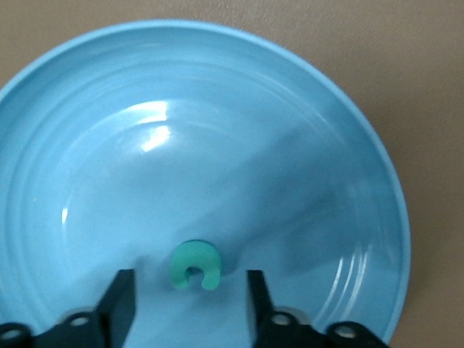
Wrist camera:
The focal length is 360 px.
Which way and how far, horizontally and vertically, to line the fingers up with the blue plate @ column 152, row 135?
=> 1.7 cm left, 7.0 cm up
